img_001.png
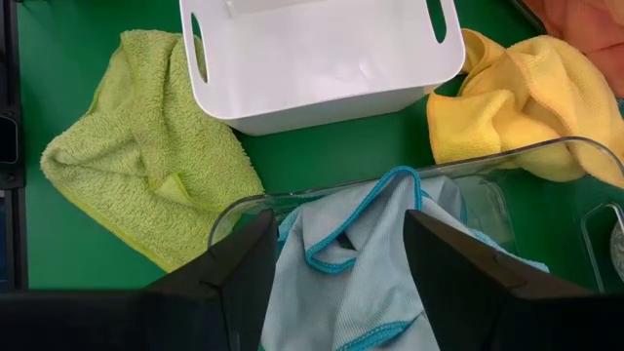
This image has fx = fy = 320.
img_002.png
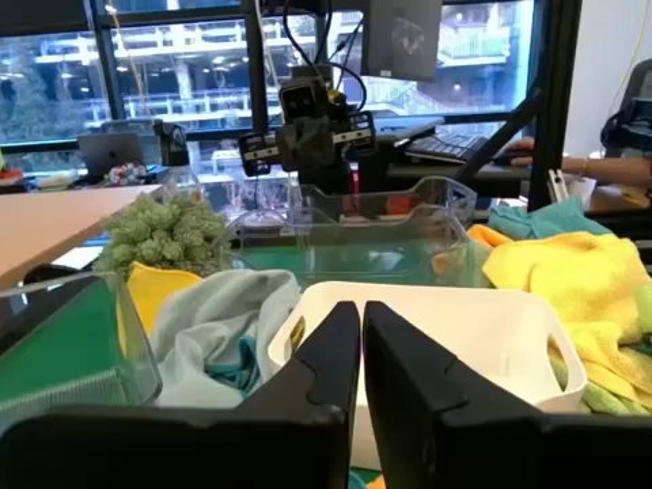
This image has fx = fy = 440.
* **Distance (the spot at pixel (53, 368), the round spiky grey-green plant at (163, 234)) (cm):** 17
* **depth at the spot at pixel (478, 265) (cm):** 43
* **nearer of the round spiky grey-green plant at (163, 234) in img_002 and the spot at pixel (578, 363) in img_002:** spot at pixel (578, 363) in img_002
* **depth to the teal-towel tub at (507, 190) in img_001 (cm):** 30
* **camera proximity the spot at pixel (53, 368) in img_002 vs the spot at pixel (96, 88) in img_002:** spot at pixel (53, 368) in img_002
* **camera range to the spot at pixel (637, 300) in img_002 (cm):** 36
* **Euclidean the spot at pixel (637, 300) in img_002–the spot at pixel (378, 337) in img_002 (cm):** 36
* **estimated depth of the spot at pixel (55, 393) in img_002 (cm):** 38
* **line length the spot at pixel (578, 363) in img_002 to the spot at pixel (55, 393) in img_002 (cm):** 43
